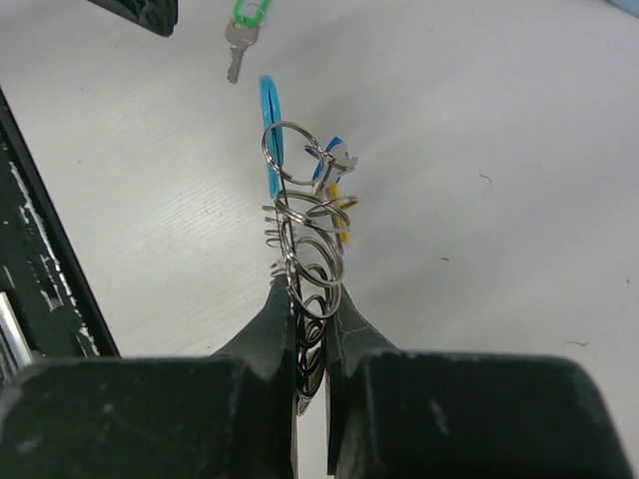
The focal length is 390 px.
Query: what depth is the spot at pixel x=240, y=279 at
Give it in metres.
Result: Approximately 0.292 meters.
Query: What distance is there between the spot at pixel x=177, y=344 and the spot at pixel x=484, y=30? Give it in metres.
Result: Approximately 0.333 meters.
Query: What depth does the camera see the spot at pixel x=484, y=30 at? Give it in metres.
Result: Approximately 0.294 meters.
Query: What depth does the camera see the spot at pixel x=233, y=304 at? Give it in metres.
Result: Approximately 0.291 meters.
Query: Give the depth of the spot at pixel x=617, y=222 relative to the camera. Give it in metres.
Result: Approximately 0.280 meters.
